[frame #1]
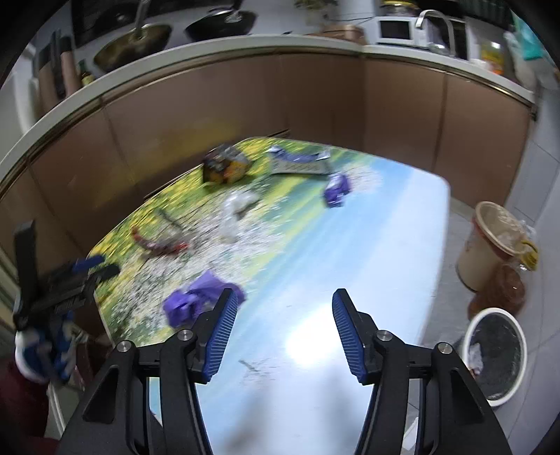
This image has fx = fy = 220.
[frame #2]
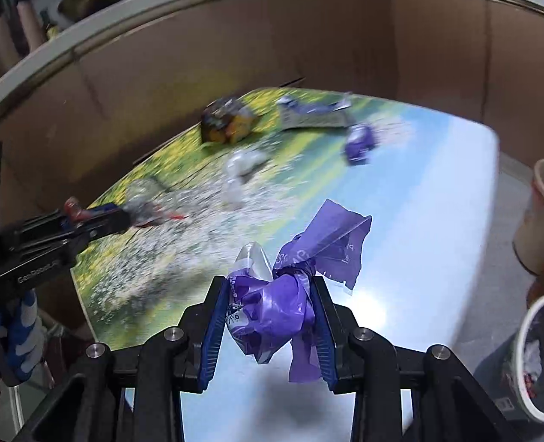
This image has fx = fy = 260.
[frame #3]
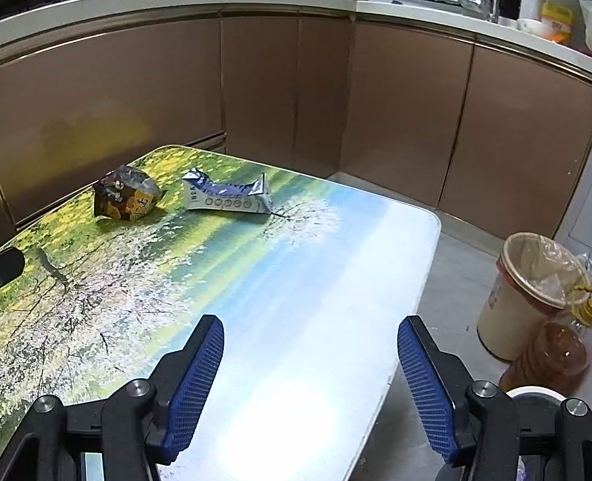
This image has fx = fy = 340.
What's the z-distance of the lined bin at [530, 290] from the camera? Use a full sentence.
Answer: Relative to the camera, the lined bin at [530, 290] sits at a depth of 610 millimetres.
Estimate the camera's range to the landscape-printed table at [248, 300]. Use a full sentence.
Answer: Measured from the camera, the landscape-printed table at [248, 300] is 349 millimetres away.
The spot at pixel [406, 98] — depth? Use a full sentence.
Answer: The z-distance from the camera to the spot at pixel [406, 98] is 1060 millimetres.
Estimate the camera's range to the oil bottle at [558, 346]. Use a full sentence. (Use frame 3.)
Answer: Measured from the camera, the oil bottle at [558, 346] is 535 millimetres away.
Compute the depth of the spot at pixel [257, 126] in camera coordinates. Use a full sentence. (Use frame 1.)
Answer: The spot at pixel [257, 126] has a depth from the camera of 661 millimetres.
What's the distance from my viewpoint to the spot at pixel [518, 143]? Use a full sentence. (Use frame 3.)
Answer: From where the picture was taken, the spot at pixel [518, 143] is about 869 millimetres away.
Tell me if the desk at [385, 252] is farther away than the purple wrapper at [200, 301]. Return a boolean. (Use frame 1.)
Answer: true
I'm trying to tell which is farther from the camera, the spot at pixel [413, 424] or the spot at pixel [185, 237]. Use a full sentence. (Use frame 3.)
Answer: Comparing the spot at pixel [413, 424] with the spot at pixel [185, 237], the object at greater depth is the spot at pixel [413, 424].
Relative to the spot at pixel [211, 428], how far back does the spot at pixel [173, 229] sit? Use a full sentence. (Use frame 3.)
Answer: The distance from the camera to the spot at pixel [173, 229] exceeds that to the spot at pixel [211, 428] by 209 millimetres.
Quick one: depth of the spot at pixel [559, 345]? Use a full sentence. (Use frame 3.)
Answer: The picture puts the spot at pixel [559, 345] at a depth of 538 millimetres.
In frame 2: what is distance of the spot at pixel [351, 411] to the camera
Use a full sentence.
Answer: The spot at pixel [351, 411] has a depth from the camera of 143 millimetres.
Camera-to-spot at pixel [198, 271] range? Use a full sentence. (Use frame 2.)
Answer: The spot at pixel [198, 271] has a depth from the camera of 264 millimetres.
